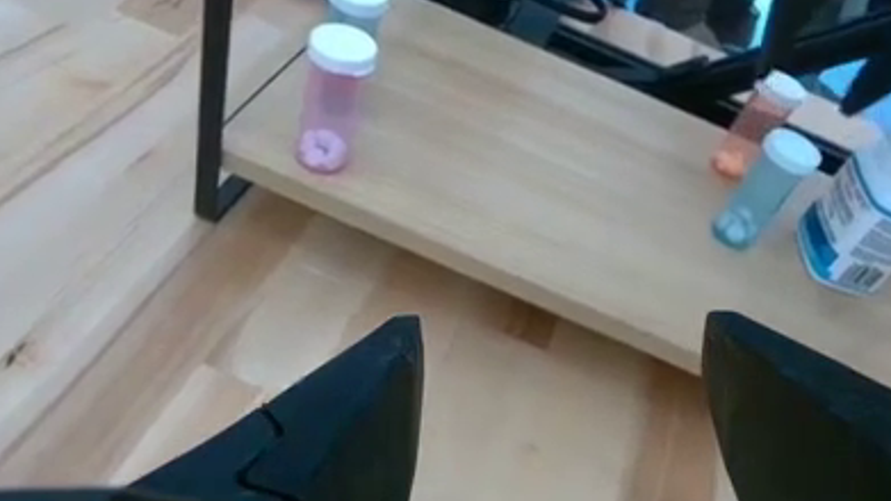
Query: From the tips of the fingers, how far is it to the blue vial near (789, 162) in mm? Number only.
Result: 269
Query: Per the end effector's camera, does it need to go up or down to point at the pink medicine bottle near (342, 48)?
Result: up
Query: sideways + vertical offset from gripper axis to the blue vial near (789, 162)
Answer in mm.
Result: right 126, down 37
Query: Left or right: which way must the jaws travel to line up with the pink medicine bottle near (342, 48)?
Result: left
